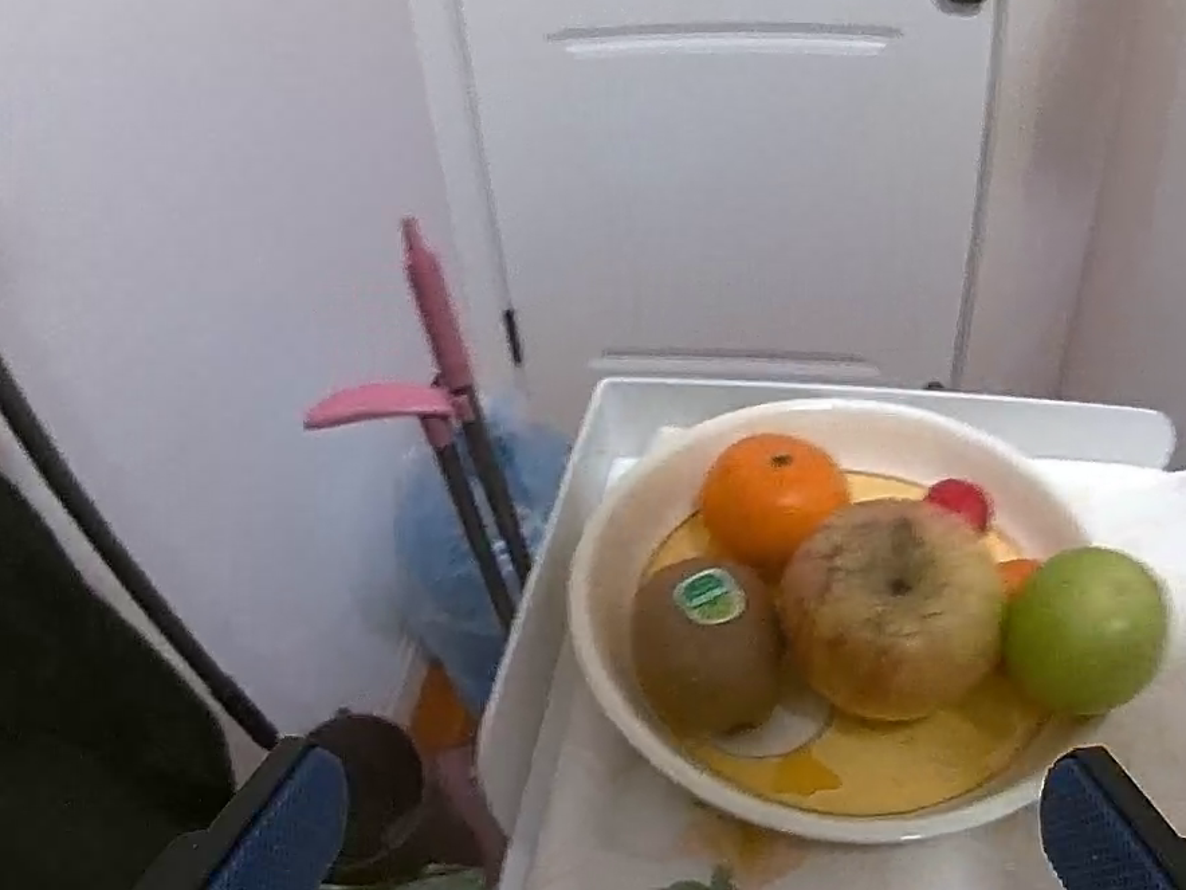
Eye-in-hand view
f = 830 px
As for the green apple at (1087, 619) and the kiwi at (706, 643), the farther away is the kiwi.
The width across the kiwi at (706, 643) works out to 4.8 centimetres.
